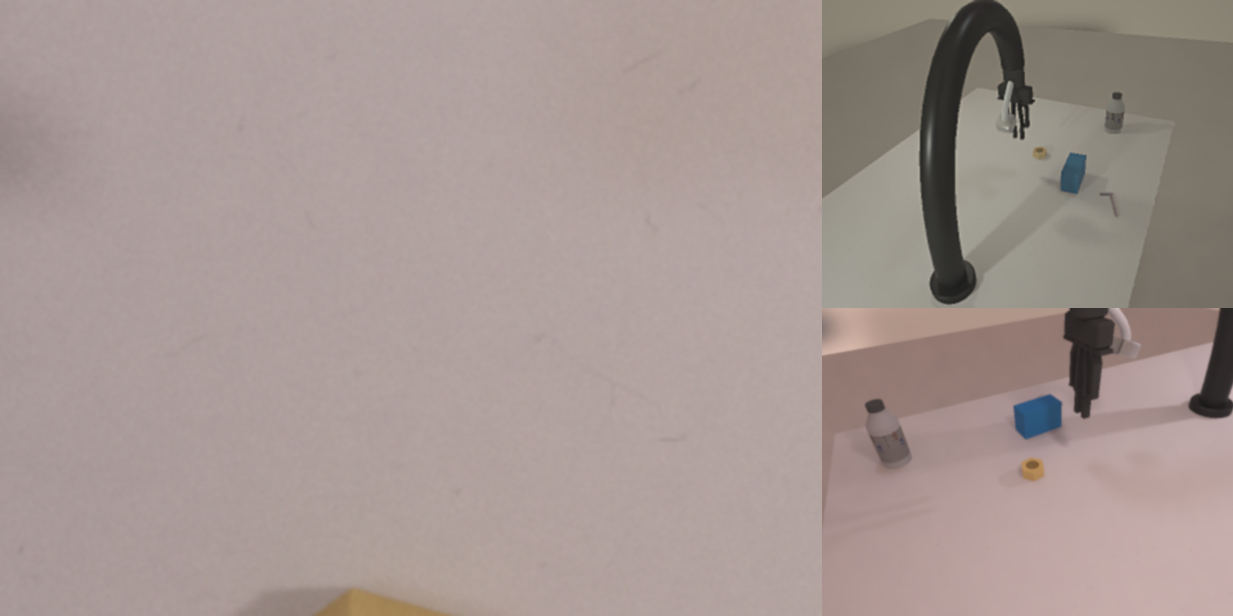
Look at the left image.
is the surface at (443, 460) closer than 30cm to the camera Yes
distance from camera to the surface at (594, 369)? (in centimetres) 20.9
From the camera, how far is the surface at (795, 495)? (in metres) 0.218
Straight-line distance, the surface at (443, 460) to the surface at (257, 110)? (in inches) 2.4
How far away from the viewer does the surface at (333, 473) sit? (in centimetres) 21.8
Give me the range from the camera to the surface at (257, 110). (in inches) 7.6
